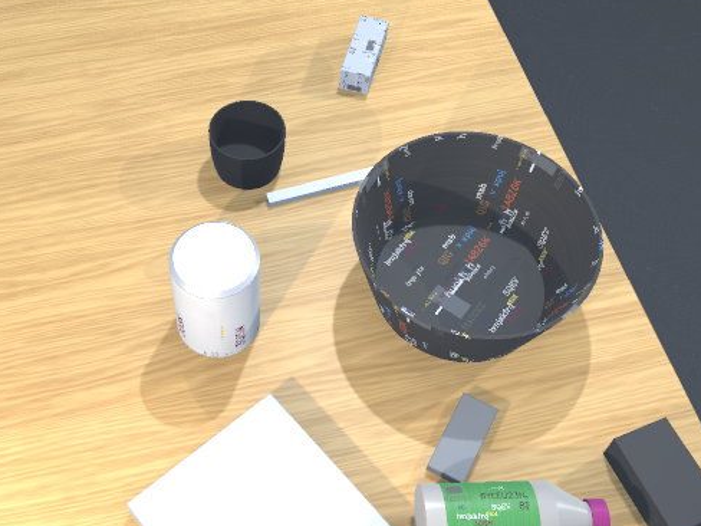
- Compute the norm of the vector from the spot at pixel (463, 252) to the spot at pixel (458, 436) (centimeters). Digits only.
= 19
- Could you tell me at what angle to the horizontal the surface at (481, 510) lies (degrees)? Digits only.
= 2
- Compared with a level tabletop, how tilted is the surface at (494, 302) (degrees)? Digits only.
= 0
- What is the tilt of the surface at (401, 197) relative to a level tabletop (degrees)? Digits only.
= 74
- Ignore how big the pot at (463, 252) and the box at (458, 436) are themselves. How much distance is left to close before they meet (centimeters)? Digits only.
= 3
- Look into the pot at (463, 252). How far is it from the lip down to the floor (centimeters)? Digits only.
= 9
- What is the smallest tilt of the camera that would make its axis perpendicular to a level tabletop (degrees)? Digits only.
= 33
